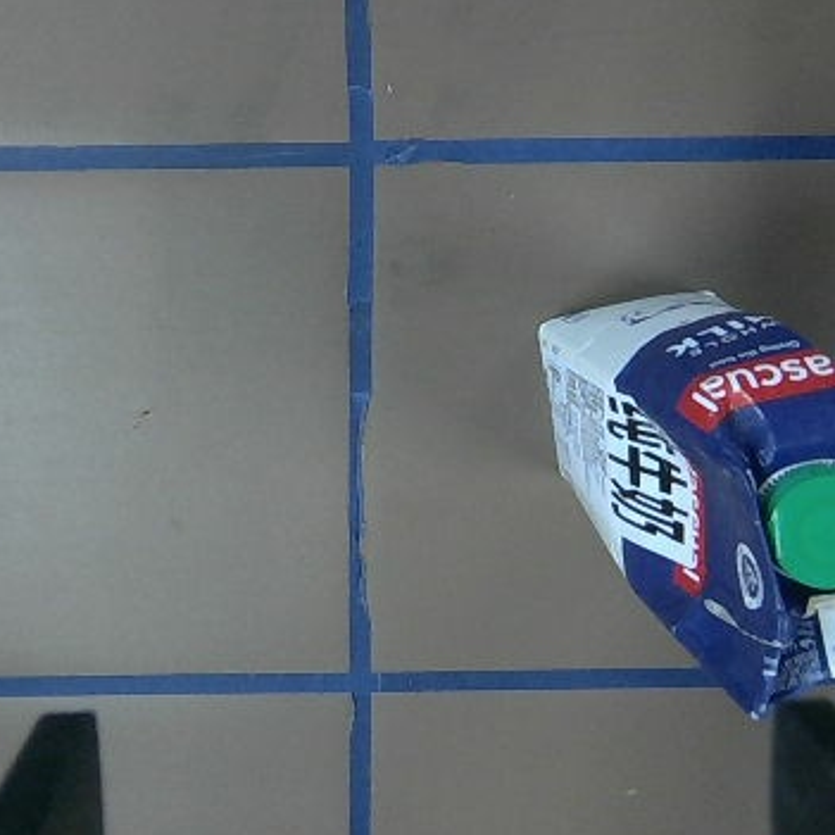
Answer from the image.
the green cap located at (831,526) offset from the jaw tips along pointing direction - 12.7 centimetres.
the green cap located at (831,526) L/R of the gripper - Right.
